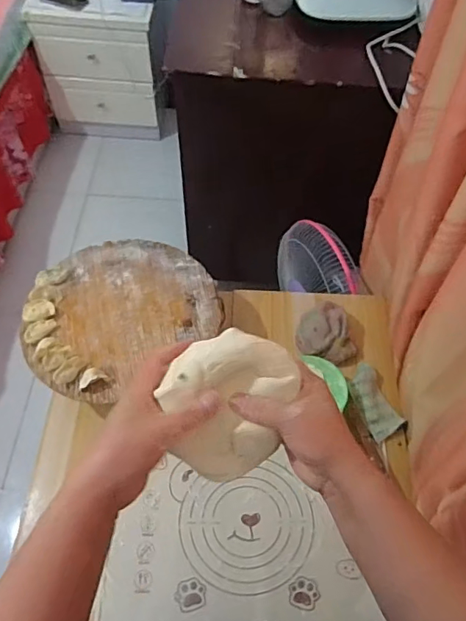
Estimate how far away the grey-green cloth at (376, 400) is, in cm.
95.5
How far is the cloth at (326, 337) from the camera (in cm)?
102.7
